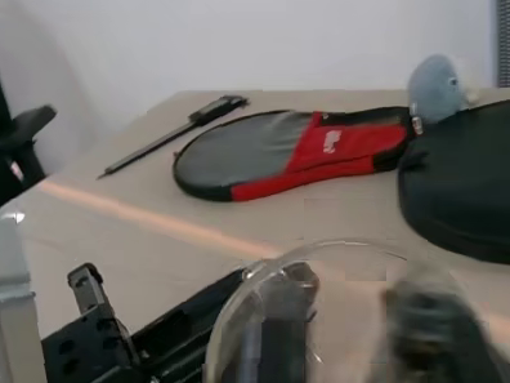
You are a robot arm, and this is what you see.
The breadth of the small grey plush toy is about 0.05 metres.
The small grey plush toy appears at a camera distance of 0.48 metres.
